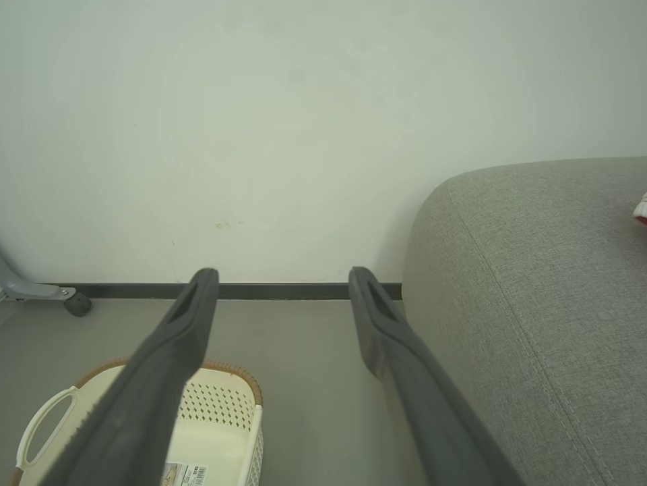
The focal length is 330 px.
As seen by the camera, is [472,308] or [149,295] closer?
[472,308]

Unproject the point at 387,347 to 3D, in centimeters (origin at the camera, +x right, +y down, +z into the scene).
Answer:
(1.6, 2.6, 8.2)

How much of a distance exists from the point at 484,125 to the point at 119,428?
1.934 ft

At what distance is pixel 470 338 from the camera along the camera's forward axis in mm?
310

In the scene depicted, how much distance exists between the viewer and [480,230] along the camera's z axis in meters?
0.38

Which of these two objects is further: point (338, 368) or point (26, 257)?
point (26, 257)

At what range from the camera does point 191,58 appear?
0.51 meters

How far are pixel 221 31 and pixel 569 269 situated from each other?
52.4 cm

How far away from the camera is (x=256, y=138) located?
1.884 feet

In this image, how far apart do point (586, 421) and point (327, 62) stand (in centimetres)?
50.2

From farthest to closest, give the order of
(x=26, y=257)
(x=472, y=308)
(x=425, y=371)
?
(x=26, y=257)
(x=472, y=308)
(x=425, y=371)

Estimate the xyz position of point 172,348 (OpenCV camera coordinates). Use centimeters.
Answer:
(-3.8, 2.6, 7.8)

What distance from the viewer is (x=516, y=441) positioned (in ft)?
0.73

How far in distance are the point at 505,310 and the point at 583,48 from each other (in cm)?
40.2

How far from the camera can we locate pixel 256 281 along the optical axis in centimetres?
75.3

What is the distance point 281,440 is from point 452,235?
1.335ft

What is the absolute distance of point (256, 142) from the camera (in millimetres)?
578

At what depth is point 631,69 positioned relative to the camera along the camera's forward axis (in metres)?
0.47

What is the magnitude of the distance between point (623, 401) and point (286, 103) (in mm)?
522

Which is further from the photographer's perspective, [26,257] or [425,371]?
[26,257]

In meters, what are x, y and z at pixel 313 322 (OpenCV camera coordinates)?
(-0.020, 0.172, 0.707)

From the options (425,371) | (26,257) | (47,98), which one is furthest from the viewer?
(26,257)

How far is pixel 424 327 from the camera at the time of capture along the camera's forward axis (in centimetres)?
44.3
